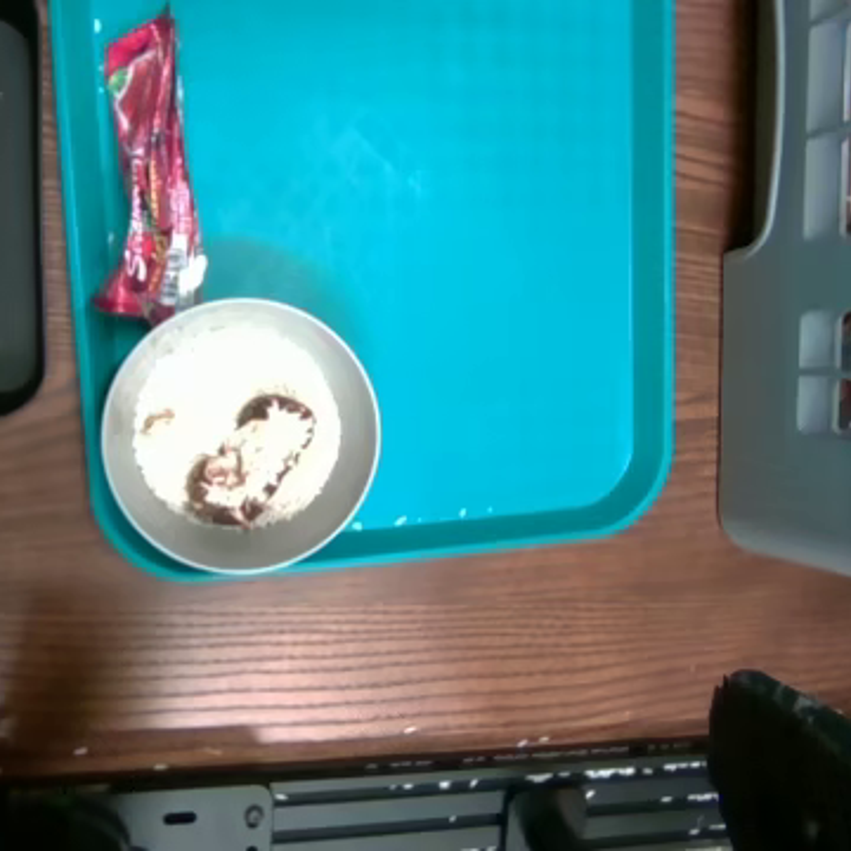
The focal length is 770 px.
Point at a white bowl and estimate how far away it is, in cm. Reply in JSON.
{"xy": [211, 547], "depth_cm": 34.6}
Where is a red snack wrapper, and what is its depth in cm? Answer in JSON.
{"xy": [152, 284], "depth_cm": 32.7}
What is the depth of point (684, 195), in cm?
41.8
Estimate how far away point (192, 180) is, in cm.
36.0
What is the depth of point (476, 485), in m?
0.41
